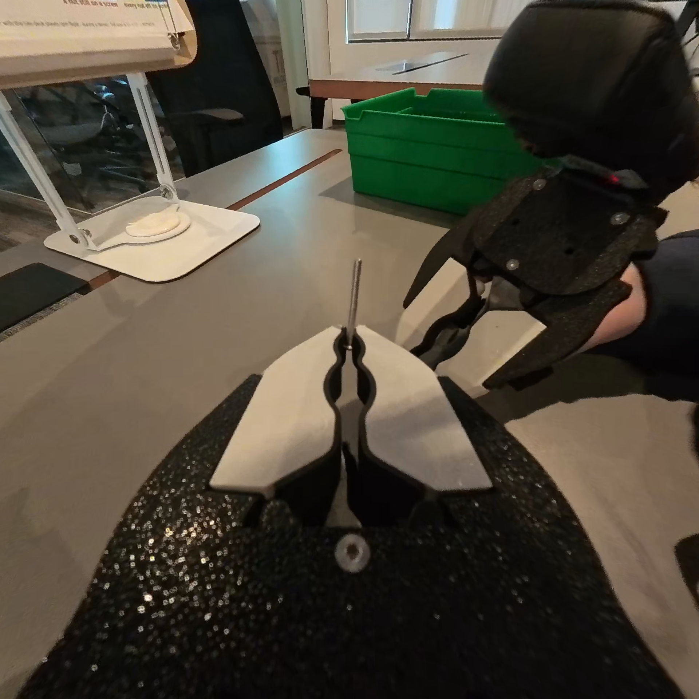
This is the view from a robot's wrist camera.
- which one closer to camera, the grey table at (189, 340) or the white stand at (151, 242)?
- The grey table
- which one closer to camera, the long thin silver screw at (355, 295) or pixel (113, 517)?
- The long thin silver screw at (355, 295)
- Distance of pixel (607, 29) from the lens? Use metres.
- 0.070 m
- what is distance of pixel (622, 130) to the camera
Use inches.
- 3.2 in
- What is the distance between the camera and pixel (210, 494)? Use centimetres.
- 6.2 cm
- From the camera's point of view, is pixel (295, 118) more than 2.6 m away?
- Yes
